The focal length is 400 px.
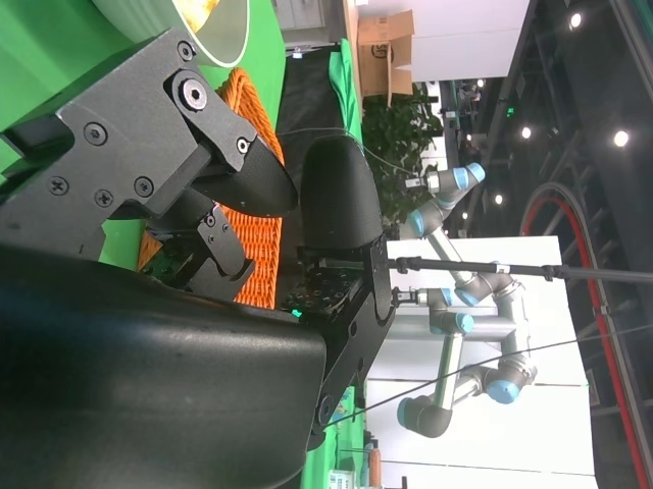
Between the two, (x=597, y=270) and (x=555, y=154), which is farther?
(x=555, y=154)

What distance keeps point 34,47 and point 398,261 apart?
0.793 meters

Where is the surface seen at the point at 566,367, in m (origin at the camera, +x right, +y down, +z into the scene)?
(1.022, 0.539, 1.708)

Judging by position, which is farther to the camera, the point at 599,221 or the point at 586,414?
the point at 599,221

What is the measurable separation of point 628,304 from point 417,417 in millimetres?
2824

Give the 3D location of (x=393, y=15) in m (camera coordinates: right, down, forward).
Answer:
(0.349, -1.299, 2.234)

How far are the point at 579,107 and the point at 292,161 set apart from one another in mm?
3842

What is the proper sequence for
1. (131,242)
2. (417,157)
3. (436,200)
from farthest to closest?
(417,157) → (436,200) → (131,242)

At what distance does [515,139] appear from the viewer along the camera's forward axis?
534.4cm

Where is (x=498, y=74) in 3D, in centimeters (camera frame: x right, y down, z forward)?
(115.4, -117.5, 272.7)

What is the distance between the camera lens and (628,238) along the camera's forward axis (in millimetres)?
3216

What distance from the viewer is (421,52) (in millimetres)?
2531

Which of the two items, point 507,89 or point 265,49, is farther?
point 507,89

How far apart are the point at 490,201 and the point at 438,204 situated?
4.072m

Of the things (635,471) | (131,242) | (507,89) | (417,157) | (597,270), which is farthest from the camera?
(507,89)

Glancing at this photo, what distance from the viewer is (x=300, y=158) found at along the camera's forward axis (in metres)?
1.162

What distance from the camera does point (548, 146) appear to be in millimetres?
4557

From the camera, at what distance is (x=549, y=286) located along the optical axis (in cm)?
185.9

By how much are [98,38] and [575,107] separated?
4668mm

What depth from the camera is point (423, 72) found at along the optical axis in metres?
2.675

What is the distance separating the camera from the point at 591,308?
11.662ft

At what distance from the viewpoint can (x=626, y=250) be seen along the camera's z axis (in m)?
3.239

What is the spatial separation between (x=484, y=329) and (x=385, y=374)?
49.4 cm
